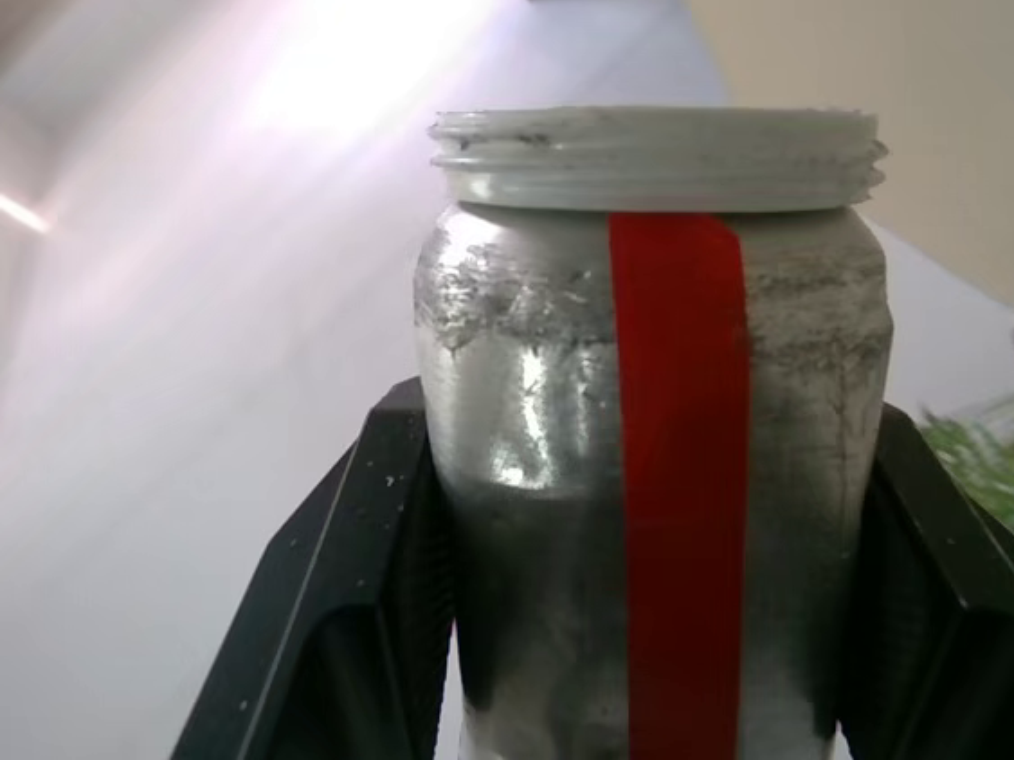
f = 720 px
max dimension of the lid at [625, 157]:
41 mm
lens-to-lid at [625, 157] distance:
57 mm
